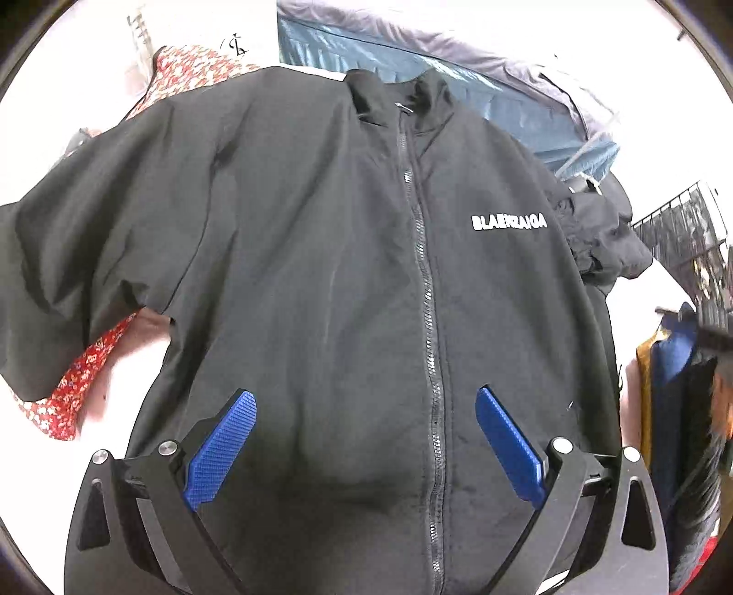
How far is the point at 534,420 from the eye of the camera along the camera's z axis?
0.242m

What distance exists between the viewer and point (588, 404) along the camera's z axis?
0.251m

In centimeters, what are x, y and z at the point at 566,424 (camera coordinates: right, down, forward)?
(23.5, 13.7, 24.7)

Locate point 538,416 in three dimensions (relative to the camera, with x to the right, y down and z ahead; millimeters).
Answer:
(183, 116, 244)

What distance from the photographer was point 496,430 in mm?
90

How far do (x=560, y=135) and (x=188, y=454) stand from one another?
0.981m

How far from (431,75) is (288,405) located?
0.442 m

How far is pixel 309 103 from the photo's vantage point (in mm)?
243

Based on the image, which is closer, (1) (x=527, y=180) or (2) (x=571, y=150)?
(1) (x=527, y=180)

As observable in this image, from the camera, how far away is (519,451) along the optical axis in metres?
0.071

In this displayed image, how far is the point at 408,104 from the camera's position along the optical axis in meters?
0.300

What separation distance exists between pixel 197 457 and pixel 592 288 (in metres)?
0.413

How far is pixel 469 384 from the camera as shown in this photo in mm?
242

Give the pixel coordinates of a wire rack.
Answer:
[687, 229]

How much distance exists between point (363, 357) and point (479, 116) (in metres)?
0.347

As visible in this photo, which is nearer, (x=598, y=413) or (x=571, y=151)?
(x=598, y=413)

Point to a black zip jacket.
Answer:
[347, 284]

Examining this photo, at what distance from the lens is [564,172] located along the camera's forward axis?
0.686 m

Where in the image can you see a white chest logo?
(509, 222)

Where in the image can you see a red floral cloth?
(73, 380)
